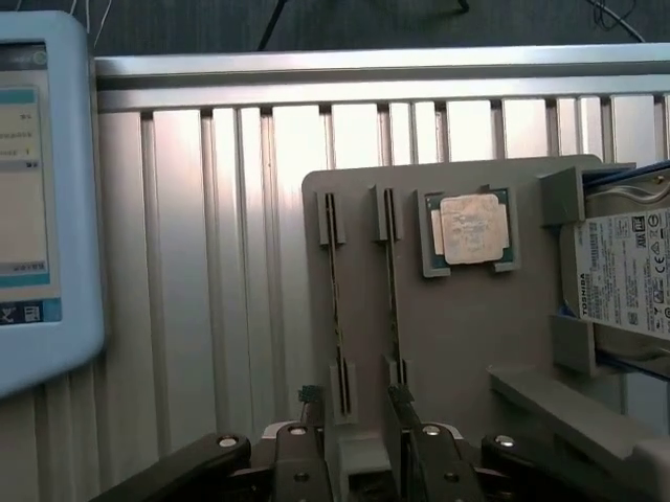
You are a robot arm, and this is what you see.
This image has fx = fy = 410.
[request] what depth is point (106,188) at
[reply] 270 millimeters
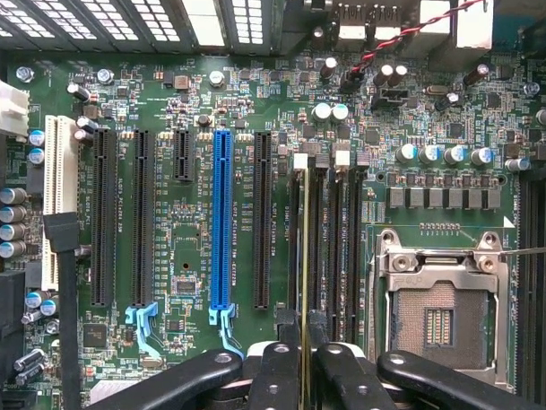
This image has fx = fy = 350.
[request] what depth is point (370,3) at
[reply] 170 millimeters
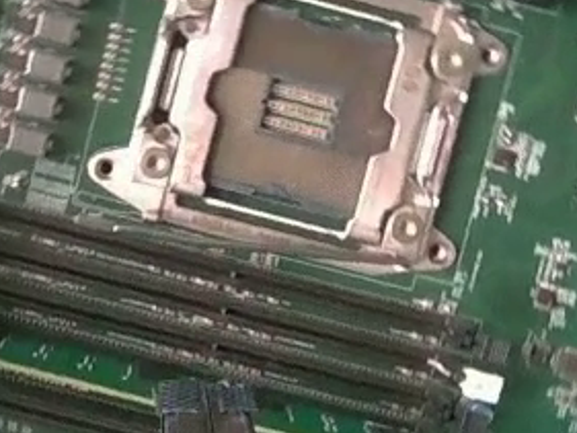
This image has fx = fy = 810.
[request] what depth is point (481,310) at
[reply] 240 millimeters
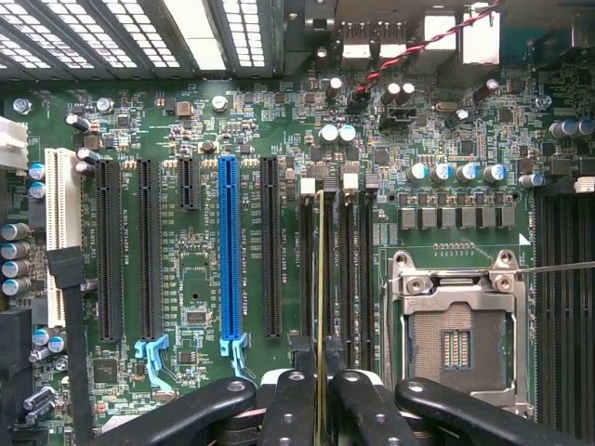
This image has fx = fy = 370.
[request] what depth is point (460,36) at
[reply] 165 millimeters
